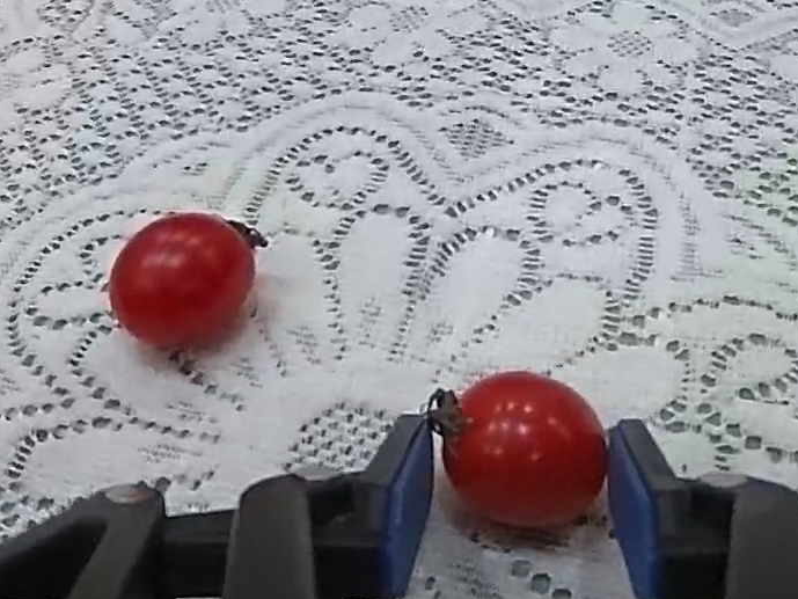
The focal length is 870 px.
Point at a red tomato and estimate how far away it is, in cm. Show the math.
Position in the image: (526, 448)
Edge pixels: (508, 372), (540, 526)
Apparent size = √((540 - 508)² + (526 - 372)²) = 157 px
Actual size ≈ 3.0 cm
Depth = focal length × actual size / apparent size = 870 × 3.0 / 157 = 16.6 cm
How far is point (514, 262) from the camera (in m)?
0.22
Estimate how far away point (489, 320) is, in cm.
20.5
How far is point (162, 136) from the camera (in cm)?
25.0
